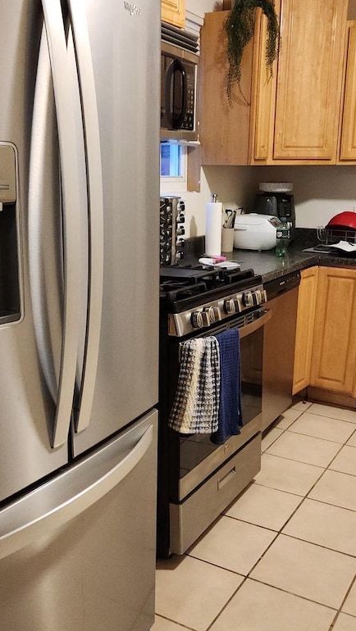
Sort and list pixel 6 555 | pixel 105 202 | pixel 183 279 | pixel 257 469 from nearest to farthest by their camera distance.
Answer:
1. pixel 6 555
2. pixel 105 202
3. pixel 183 279
4. pixel 257 469

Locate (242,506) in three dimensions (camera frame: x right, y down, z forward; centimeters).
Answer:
(28, 82, 255)

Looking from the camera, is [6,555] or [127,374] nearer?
[6,555]

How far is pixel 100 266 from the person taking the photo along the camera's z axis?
1272mm

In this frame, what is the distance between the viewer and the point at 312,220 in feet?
13.4

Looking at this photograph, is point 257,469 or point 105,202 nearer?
point 105,202

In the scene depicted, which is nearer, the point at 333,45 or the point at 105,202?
the point at 105,202

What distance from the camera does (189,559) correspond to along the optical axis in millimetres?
2191

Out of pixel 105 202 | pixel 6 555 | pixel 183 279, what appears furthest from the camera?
pixel 183 279

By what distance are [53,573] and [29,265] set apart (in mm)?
654

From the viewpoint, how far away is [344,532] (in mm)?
2360

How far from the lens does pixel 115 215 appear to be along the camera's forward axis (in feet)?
4.41

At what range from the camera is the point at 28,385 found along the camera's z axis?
1144mm

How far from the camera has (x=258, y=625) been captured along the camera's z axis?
187 centimetres

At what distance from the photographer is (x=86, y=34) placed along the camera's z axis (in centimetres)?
115

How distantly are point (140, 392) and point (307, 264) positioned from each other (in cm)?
202

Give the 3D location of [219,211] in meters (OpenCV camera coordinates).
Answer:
(0.21, -0.54, 3.09)

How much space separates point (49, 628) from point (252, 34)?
3.00 metres

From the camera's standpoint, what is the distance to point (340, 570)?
6.99 ft

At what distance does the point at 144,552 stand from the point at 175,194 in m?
2.06

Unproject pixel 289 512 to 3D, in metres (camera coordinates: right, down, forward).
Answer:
(0.47, 0.83, 2.50)

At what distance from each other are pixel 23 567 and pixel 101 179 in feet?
2.61

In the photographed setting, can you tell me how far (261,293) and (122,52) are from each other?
1.39 meters
